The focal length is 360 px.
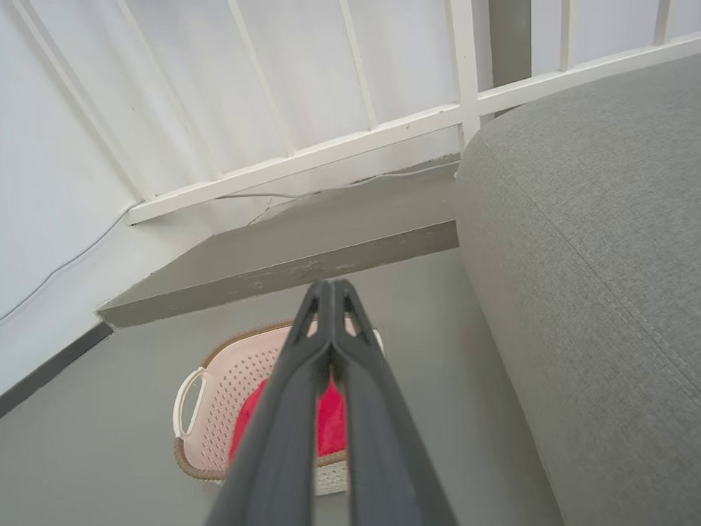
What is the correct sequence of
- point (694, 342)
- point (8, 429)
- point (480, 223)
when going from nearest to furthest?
point (694, 342)
point (480, 223)
point (8, 429)

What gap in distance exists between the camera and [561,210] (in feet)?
1.024

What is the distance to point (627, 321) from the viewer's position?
230 mm

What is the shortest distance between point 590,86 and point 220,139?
87.4 centimetres

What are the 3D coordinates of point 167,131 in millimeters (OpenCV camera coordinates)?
(-475, -342, 887)

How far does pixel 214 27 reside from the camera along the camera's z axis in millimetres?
846

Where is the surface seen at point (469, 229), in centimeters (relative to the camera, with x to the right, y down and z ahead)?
(15.9, -4.5, 49.1)

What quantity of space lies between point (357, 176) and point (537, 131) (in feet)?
2.310

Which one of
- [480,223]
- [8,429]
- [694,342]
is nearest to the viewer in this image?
[694,342]

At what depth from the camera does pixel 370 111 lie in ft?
2.501

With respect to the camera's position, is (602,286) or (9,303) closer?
(602,286)

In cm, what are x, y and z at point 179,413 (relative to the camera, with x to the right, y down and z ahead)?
(-22.8, 20.1, 45.8)

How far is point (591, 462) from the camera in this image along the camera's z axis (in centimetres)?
24.5

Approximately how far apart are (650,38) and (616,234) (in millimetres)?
814

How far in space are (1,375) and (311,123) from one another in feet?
3.338

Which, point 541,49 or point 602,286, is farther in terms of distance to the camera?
point 541,49

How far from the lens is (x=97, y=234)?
0.836 m

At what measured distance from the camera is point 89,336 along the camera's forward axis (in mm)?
881

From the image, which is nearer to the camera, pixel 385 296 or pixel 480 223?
pixel 480 223

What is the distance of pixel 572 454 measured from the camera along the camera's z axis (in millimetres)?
271

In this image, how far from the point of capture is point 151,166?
0.876 m

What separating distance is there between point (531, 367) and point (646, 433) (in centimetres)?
12.8

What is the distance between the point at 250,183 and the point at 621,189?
71.8 centimetres
